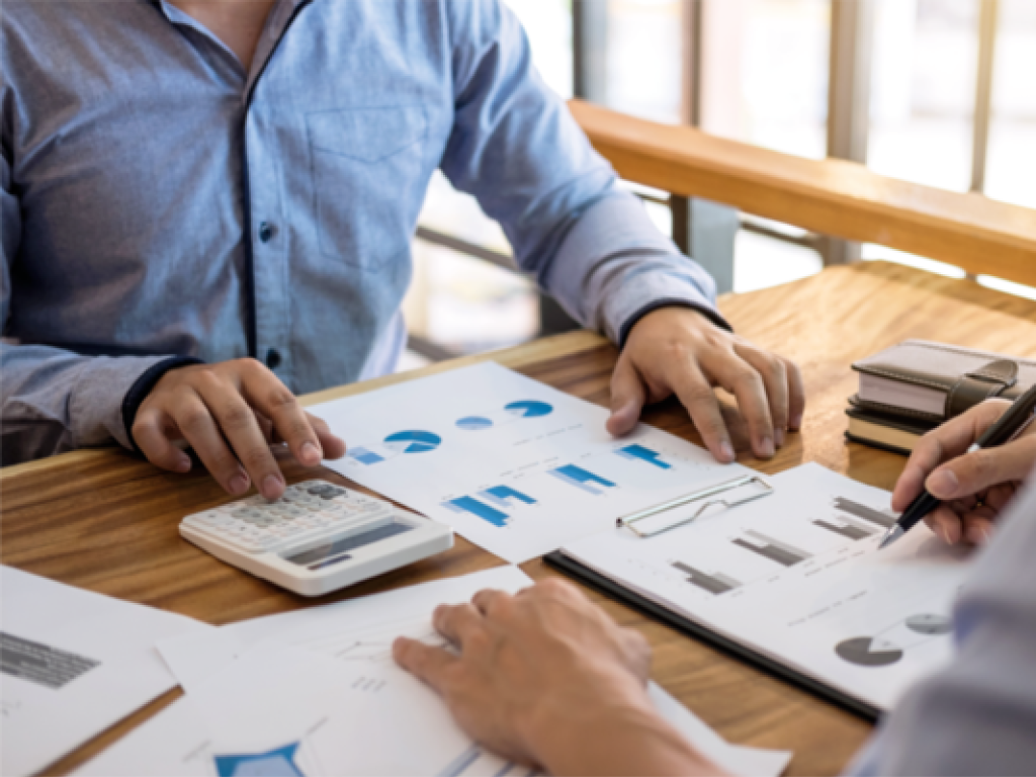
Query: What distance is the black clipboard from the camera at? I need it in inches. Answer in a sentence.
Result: Along the camera's viewing axis, the black clipboard is 34.8 in out.
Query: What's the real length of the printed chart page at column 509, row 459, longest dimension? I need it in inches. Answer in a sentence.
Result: A ruler laid along the printed chart page at column 509, row 459 would read about 11.8 in.
